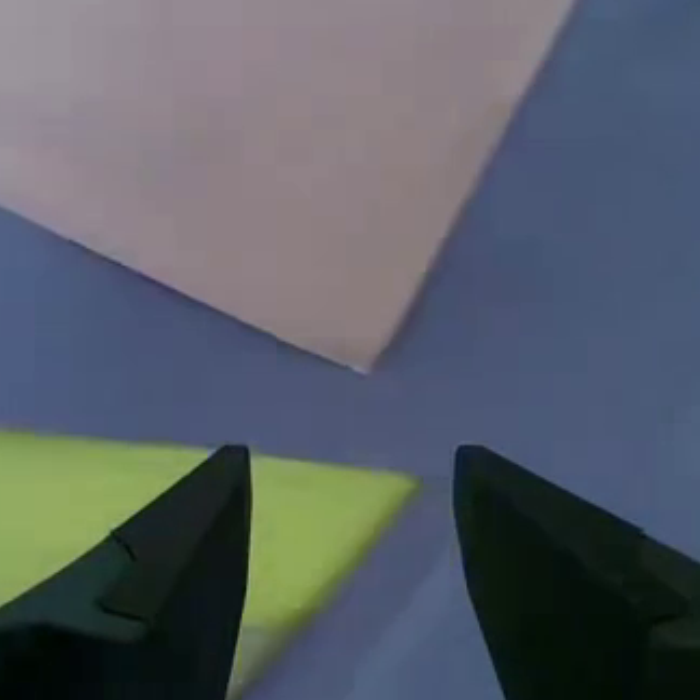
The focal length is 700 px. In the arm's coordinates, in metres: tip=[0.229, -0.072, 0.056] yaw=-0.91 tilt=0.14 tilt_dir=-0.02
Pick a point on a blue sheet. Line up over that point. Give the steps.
Blue sheet: at (688, 333)
Spot straight below the gripper: (300, 365)
Error right in the image ≈ 0.099 m
Error up in the image ≈ 0.007 m
Image right, in the arm's axes = (cos(yaw), sin(yaw)) = (cos(-0.91), sin(-0.91)) = (0.614, -0.790)
Image up, in the arm's axes = (-sin(yaw), cos(yaw)) = (0.790, 0.614)
Move = error right · image right + error up · image up = 0.099 · (0.614, -0.790) + 0.007 · (0.790, 0.614) = (0.066, -0.074) m
Goal = tip + move = (0.229, -0.072) + (0.066, -0.074) = (0.295, -0.146) m
Length of the move = √(0.066² + (-0.074)²) = 0.099 m
Already lined up (within 0.02 m)? 0.099 ≥ 0.02, so no
